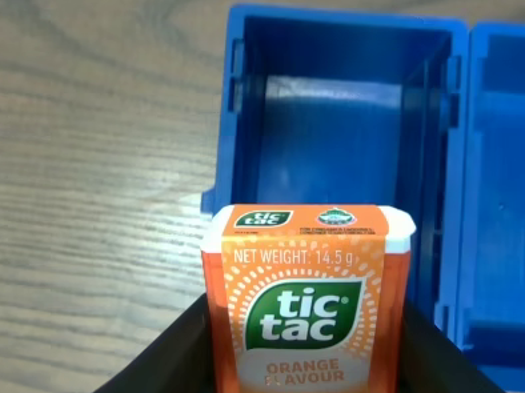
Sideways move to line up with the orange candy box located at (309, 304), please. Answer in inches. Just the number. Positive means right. 0.1
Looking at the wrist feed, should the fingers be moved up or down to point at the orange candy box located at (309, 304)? up
